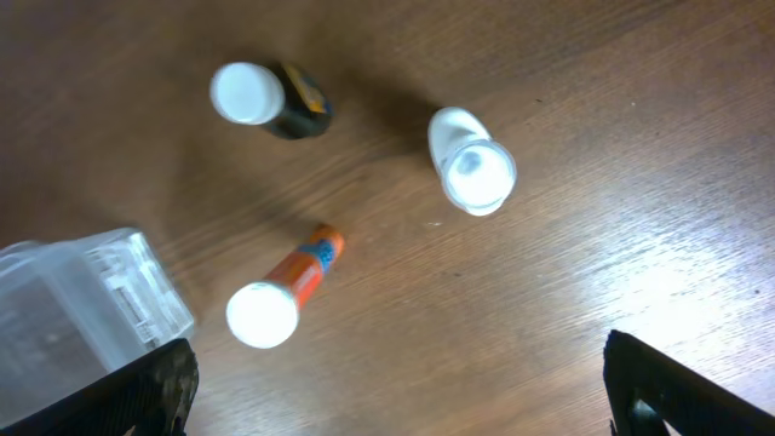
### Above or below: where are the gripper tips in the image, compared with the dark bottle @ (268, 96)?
below

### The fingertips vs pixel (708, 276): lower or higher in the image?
lower

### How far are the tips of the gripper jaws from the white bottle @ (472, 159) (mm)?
approximately 98 mm

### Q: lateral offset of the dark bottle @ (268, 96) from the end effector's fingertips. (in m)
left 0.060 m

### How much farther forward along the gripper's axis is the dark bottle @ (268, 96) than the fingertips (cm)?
approximately 13.4 cm

